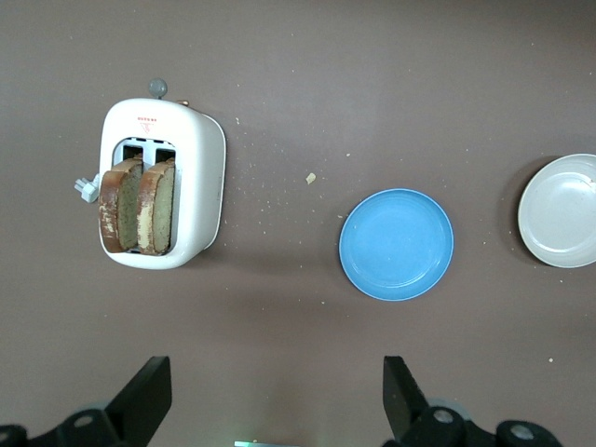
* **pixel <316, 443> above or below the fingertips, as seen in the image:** below
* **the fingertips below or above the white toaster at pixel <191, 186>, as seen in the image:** below
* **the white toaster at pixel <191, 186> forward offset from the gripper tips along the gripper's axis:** 30.8 cm
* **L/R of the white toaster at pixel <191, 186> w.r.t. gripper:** left
